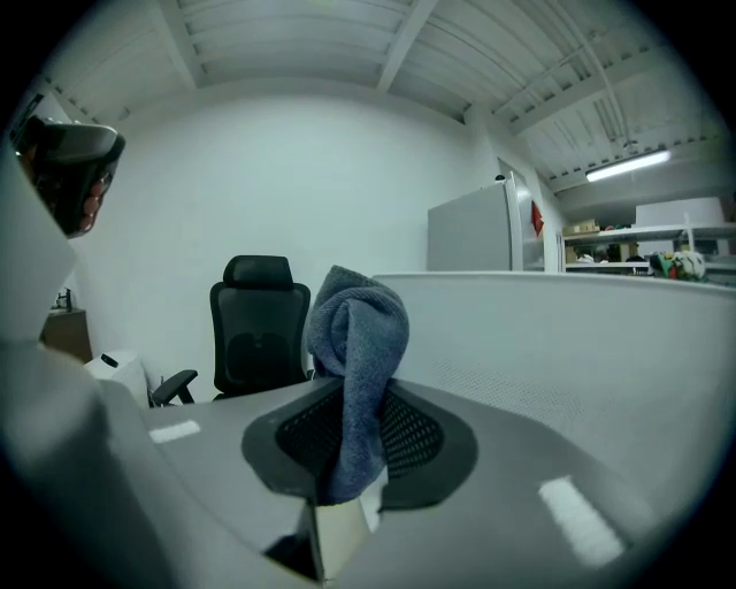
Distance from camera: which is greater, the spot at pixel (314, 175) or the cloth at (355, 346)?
The spot at pixel (314, 175) is further.
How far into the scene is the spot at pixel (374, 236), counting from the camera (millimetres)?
The camera is 1032 mm from the spot at pixel (374, 236).
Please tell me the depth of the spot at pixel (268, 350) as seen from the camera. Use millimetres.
It's roughly 764 mm from the lens.
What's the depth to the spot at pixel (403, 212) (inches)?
It's 42.3 in away.
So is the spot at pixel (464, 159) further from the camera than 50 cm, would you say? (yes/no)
Yes.
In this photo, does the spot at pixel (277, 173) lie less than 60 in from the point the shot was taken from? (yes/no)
Yes.
